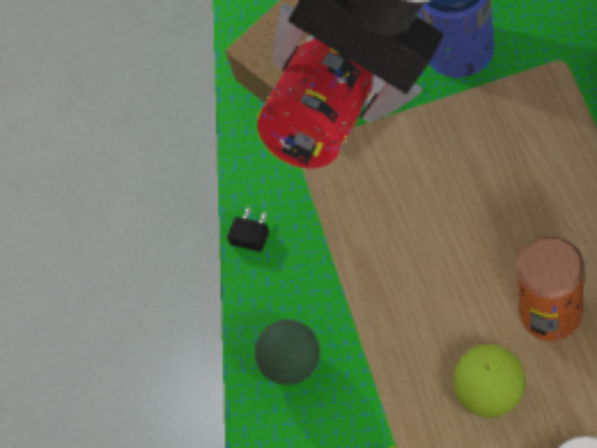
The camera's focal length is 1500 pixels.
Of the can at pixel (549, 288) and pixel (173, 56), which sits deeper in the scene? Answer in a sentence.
The farther one is pixel (173, 56).
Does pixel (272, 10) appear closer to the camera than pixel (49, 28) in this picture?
Yes.
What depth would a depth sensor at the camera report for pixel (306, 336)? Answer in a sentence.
It's 5.0 ft away.
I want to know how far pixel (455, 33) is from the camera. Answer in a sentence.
It's about 5.3 ft away.
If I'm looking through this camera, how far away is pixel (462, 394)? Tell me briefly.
Depth: 4.9 ft.
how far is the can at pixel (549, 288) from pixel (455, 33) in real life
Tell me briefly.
~1.1 ft
